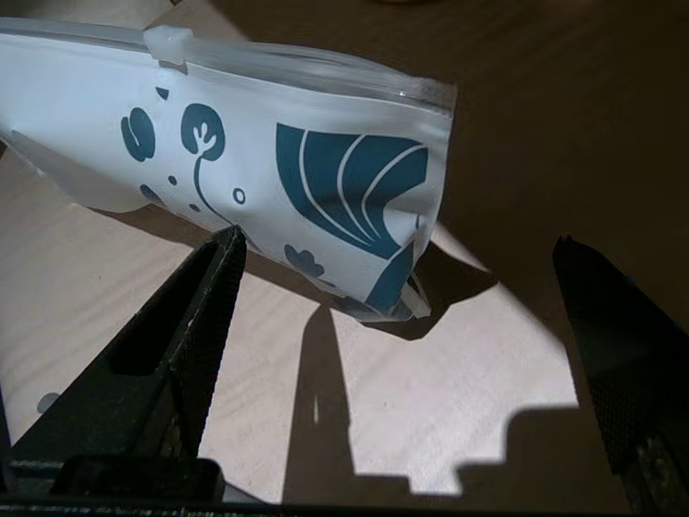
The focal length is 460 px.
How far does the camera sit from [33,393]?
0.197 m

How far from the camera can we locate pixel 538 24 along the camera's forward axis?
0.195m

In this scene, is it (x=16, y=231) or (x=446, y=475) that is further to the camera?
(x=16, y=231)

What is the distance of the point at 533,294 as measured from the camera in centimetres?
14.9

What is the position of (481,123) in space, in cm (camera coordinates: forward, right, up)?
(18.4, 5.5, 5.4)

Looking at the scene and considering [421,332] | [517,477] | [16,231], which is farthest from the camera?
[16,231]

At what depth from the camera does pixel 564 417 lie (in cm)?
13.0

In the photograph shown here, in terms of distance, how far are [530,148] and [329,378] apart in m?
0.112

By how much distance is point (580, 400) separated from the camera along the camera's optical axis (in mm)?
131

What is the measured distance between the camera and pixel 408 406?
0.486 ft

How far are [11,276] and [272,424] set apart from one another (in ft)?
0.560

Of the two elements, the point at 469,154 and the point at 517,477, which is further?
the point at 469,154

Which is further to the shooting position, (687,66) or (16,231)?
(16,231)

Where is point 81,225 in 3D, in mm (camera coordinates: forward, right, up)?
(240, -133, 17)

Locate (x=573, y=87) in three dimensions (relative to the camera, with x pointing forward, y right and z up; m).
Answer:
(0.176, 0.089, 0.066)

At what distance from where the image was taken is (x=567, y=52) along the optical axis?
0.184 metres

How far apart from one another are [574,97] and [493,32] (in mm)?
53

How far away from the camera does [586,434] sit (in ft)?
0.415

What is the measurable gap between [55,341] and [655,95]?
0.259m

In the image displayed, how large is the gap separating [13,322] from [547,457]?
23.3 cm

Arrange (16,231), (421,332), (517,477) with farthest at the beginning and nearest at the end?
(16,231), (421,332), (517,477)

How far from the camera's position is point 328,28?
9.62 inches

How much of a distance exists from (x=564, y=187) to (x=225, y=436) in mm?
147
